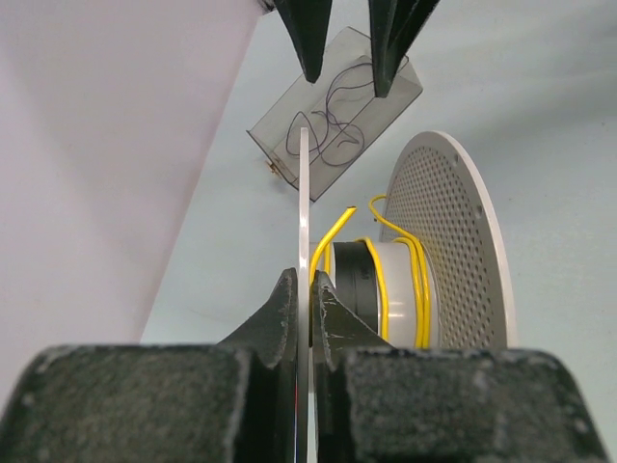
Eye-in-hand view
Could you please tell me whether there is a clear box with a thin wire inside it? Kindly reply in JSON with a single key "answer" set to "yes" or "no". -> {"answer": "yes"}
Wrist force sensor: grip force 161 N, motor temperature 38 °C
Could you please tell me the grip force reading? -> The grip force reading is 161 N.
For this image, determine the depth of the spot at (119, 123). [centimetres] Tell me briefly. -> Approximately 63.7 cm.
Is the spot at (493, 281) or is the spot at (581, 259) the farther one from the camera? Tell me briefly. -> the spot at (581, 259)
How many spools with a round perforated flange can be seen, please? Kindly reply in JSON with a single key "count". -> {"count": 1}
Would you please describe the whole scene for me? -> The view looks past dark gripper parts toward a pale surface, where a light-coloured spool with a perforated flange has yellow cable around its core. Beyond it lies a transparent box holding a thin, dark, coiled wire. Two dark pointed tips reach in from the top, and a plain pale area fills the left side.
Report the depth value at the reel at (452, 241). [centimetres] Tell me briefly. -> Approximately 15.3 cm.
How far is the spot at (279, 167) to the reel at (452, 241)? [centimetres] Tell me briefly. -> Looks like 44.3 cm.
